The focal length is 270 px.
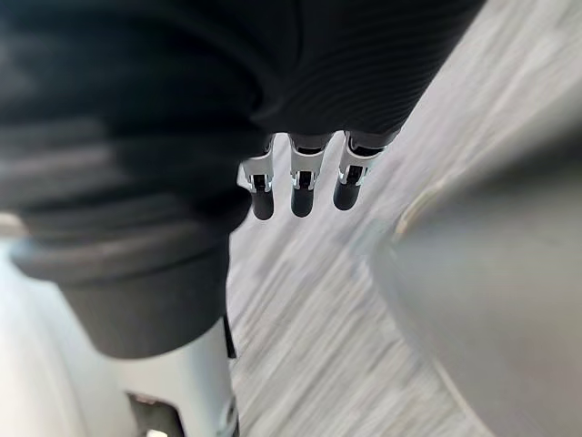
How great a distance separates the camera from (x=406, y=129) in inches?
20.82

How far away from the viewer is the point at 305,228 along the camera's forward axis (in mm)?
619

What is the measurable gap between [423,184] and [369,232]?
0.435 feet

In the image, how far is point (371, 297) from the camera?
551 millimetres

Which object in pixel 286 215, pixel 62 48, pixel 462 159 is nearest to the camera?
pixel 62 48

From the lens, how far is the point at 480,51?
479 mm

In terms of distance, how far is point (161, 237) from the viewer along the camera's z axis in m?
0.050

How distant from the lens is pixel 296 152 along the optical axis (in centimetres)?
14.8

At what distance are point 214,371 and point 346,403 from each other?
2.028 ft

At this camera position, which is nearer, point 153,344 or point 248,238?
point 153,344

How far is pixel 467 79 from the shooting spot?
487mm

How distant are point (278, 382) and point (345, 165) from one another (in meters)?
0.626

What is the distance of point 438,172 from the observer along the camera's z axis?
0.503 metres

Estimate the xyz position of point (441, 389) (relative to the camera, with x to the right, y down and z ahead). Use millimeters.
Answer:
(286, 288, 492)

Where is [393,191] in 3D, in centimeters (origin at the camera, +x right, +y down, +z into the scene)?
(21.7, -7.3, 53.7)

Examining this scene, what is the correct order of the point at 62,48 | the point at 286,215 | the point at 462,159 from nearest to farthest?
the point at 62,48
the point at 462,159
the point at 286,215

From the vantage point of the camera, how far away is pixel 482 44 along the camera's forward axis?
0.478m

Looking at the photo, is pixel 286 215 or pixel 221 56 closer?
pixel 221 56

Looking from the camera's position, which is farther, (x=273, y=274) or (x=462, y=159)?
(x=273, y=274)

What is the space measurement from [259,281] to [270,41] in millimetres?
650

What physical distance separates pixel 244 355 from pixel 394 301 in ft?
1.274

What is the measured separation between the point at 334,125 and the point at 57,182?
0.199ft

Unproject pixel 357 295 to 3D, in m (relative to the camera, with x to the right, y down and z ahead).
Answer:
(0.154, 0.136, 0.563)
